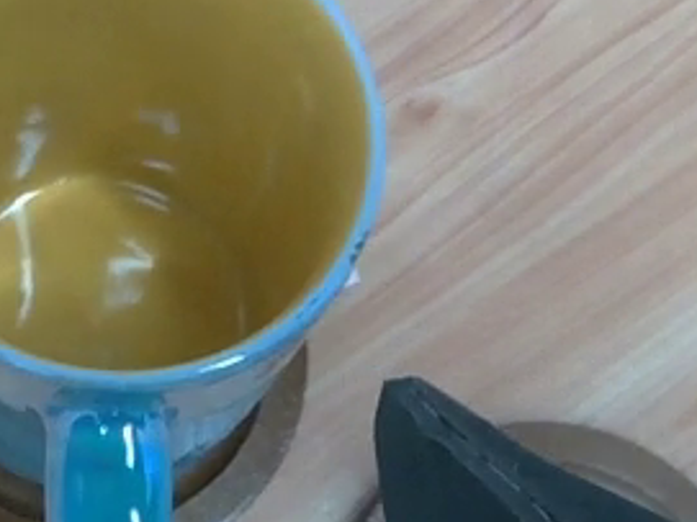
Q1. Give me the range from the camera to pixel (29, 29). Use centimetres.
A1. 19.1

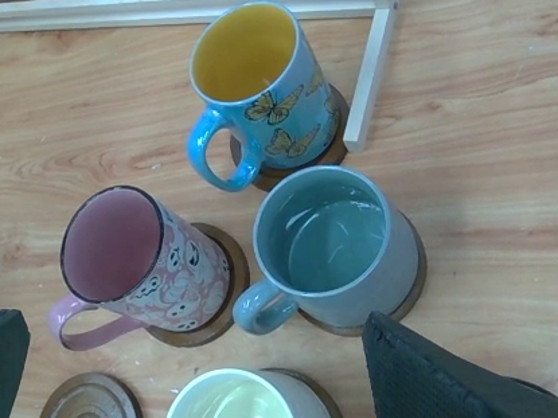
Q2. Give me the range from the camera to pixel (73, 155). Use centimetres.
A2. 60.9

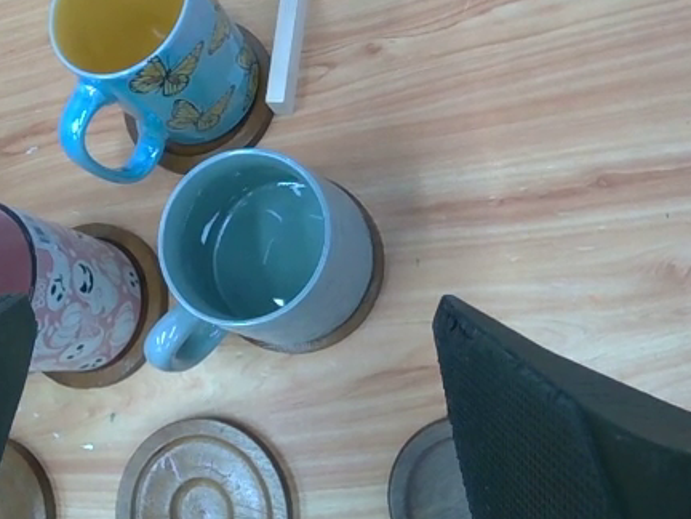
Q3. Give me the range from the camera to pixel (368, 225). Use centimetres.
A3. 41.0

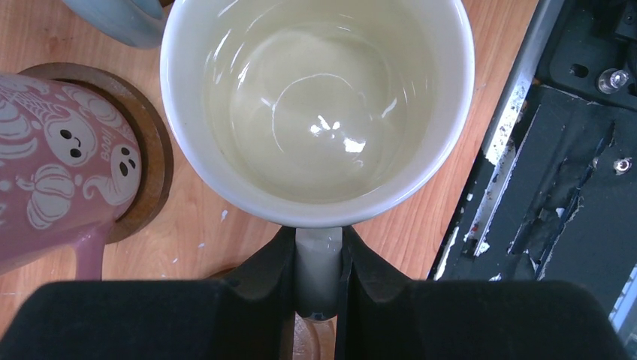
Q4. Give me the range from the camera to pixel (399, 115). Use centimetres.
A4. 12.9

